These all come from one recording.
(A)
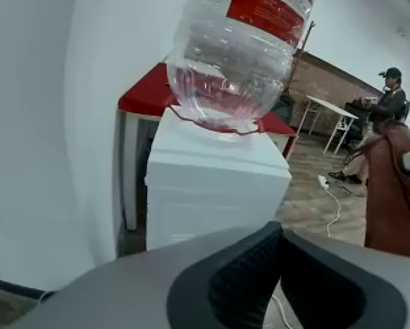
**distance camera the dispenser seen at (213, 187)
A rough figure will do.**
around 0.36 m

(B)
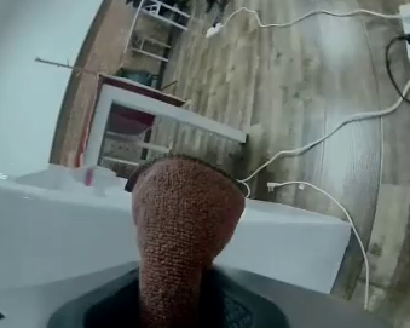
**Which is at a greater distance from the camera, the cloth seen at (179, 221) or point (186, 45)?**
point (186, 45)

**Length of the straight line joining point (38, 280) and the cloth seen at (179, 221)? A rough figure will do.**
around 0.17 m

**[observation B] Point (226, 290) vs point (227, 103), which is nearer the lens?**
point (226, 290)

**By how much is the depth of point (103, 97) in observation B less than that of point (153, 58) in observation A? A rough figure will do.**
0.69 m

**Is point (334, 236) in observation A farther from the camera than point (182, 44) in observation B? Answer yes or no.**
no

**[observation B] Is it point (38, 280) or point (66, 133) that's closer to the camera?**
point (38, 280)

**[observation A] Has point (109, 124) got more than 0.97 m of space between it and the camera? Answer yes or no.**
no

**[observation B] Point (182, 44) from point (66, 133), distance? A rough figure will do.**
around 2.12 m

